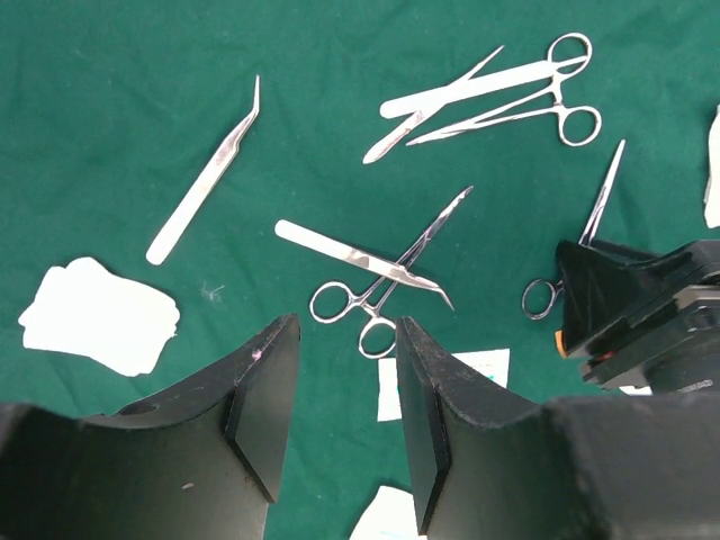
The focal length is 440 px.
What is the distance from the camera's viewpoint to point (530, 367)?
1.034 feet

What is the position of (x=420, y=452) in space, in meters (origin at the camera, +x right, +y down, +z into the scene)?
(0.011, 0.034, 0.084)

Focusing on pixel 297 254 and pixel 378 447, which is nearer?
pixel 297 254

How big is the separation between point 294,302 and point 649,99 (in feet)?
0.843

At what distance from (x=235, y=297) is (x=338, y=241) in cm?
7.1

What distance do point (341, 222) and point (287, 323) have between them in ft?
0.452

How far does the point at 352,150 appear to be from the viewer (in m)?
0.254

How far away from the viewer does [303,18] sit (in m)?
0.230

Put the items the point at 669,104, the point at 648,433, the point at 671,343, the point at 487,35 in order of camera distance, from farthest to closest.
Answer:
the point at 669,104 → the point at 487,35 → the point at 671,343 → the point at 648,433

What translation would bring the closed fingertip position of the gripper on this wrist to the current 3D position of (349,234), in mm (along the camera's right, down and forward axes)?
(-3, -41, 118)

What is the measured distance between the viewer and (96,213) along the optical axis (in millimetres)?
239

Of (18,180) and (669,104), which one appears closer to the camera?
(18,180)

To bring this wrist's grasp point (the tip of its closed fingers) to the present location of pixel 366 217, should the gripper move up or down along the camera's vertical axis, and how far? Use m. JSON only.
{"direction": "up", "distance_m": 0.051}

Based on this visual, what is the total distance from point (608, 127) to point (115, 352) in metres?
0.332

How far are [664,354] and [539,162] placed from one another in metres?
0.136

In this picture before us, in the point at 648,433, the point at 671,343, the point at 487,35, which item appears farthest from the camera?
the point at 487,35

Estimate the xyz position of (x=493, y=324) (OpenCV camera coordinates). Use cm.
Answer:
(8.9, 3.3, 30.0)

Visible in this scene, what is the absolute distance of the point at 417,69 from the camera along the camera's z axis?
0.247 meters

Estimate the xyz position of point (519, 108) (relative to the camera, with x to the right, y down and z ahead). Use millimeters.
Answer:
(94, -101, 263)

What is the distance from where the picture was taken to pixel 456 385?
8.6cm

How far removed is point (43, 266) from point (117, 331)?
0.053m

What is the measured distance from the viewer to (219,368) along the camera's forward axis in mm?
97

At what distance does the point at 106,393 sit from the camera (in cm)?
26.8

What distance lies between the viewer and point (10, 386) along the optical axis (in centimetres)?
25.6

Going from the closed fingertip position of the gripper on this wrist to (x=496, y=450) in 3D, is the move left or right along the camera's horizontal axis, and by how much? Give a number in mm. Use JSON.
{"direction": "right", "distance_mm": 19}

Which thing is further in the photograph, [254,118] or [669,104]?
[669,104]

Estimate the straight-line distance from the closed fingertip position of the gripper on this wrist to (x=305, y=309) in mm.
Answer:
130
